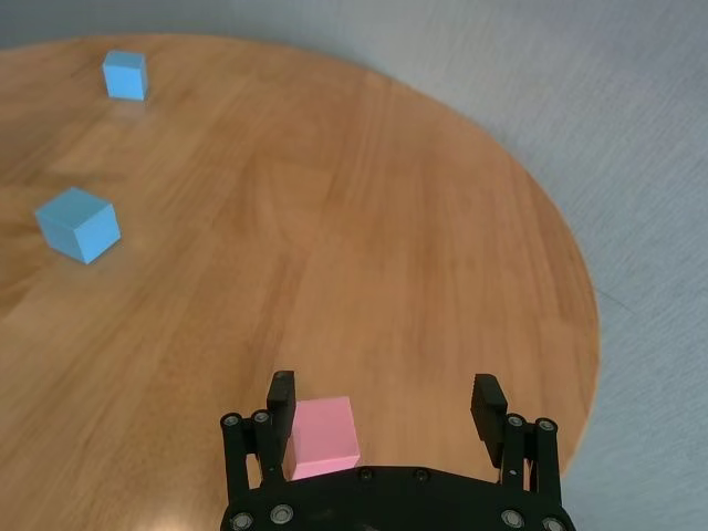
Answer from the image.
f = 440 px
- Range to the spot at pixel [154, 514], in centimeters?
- 19.6 centimeters.
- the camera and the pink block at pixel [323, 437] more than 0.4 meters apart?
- Nope.
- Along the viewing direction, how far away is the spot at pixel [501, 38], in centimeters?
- 46.2 centimeters.
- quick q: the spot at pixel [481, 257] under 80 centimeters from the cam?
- Yep.
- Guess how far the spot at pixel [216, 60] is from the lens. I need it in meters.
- 0.496 meters.
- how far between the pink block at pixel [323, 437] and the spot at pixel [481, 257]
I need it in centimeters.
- 21.5 centimeters.
